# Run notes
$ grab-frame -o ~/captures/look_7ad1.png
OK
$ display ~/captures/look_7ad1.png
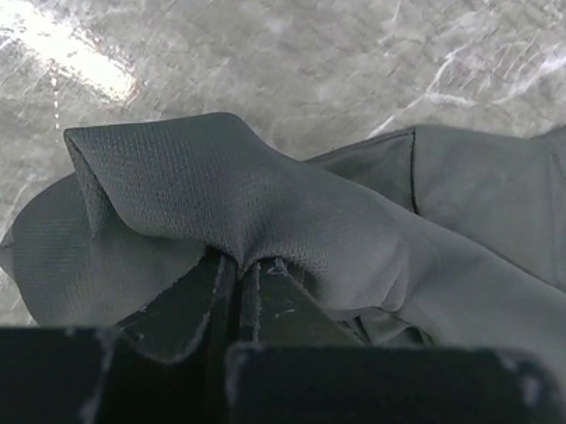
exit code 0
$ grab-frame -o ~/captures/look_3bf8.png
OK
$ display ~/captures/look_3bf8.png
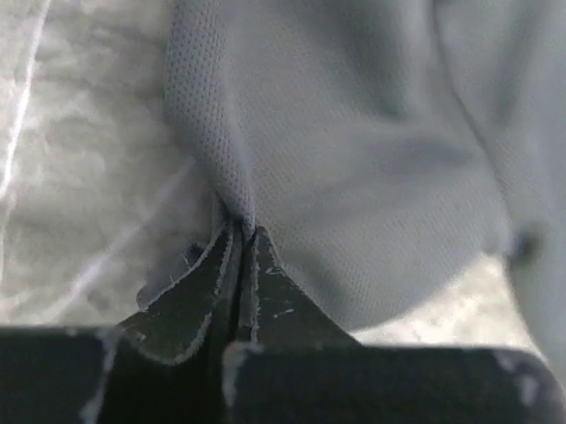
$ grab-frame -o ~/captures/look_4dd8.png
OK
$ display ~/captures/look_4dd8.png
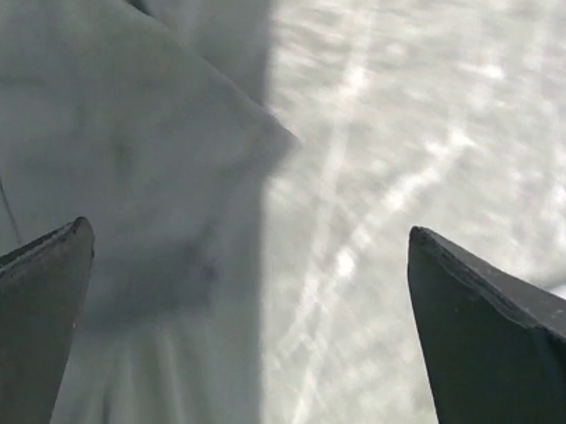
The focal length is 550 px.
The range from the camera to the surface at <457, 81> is 403 mm.
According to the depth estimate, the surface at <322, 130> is 329 mm from the camera.
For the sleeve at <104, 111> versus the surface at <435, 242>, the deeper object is the sleeve at <104, 111>.
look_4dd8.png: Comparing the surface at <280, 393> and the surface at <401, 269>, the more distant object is the surface at <401, 269>.
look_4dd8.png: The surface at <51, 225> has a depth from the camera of 240 mm.
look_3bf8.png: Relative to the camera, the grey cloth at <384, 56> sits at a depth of 150 mm.
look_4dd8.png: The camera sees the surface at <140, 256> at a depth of 269 mm.
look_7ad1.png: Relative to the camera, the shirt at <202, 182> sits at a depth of 168 mm.
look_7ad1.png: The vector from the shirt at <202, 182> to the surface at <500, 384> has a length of 141 mm.
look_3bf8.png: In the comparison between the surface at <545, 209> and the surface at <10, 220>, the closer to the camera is the surface at <10, 220>.
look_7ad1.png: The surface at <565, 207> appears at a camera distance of 297 mm.
